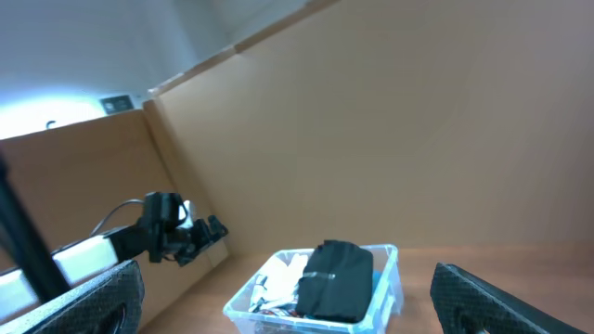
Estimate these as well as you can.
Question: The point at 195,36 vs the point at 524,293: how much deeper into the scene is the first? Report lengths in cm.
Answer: 214.6 centimetres

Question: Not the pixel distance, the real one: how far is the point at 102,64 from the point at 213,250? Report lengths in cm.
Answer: 213.8 centimetres

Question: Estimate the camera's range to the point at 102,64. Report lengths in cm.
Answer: 255.7 centimetres

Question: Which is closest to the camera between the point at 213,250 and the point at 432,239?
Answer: The point at 432,239

